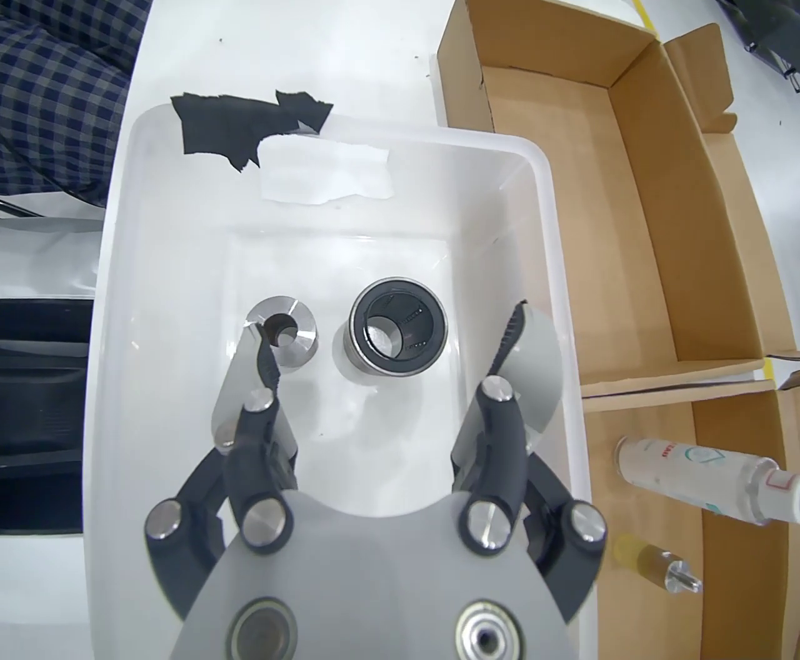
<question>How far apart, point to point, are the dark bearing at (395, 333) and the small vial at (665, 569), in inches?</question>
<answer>9.8</answer>
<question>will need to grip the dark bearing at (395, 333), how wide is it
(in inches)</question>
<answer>2.0</answer>
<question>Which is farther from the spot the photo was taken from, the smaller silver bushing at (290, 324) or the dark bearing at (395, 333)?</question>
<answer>dark bearing</answer>
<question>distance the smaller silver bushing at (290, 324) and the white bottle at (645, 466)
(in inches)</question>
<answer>10.6</answer>
